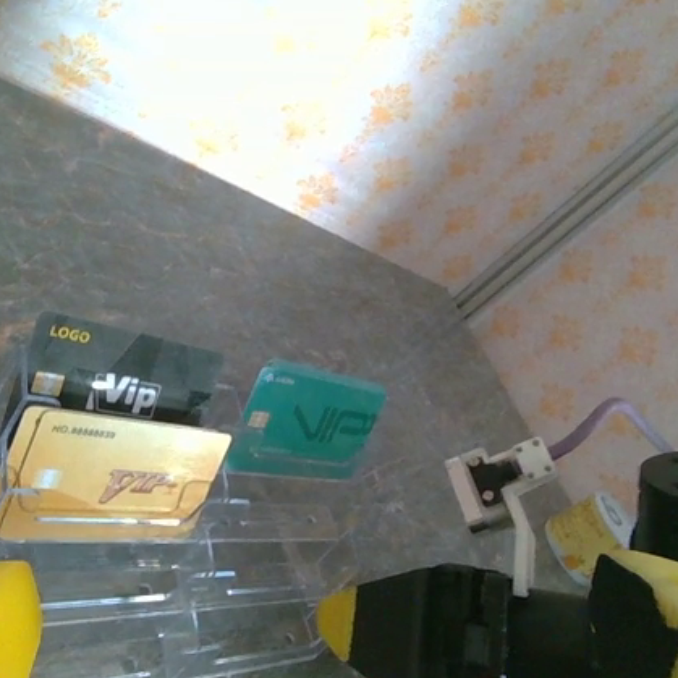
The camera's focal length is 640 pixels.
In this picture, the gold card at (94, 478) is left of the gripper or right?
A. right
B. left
B
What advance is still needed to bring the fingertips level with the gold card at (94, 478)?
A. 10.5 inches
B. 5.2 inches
B
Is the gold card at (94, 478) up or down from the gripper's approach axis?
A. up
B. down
B
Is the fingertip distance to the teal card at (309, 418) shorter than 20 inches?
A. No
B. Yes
B
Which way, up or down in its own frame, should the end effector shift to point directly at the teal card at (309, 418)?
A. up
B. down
B
